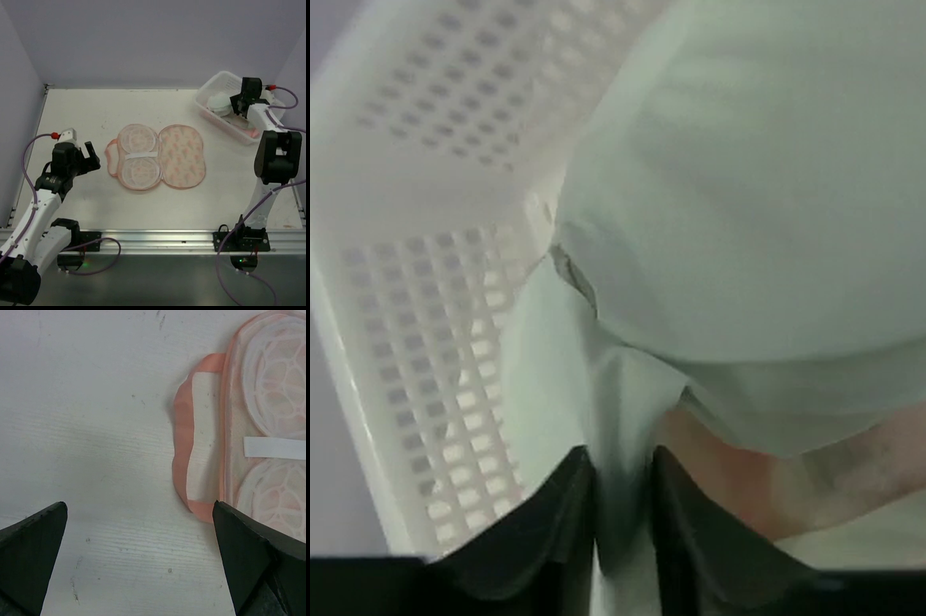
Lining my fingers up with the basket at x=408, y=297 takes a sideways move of 0.094 m to the left.
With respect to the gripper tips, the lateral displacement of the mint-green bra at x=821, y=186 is 0.057 m to the right.
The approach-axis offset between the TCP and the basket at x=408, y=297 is 0.116 m.
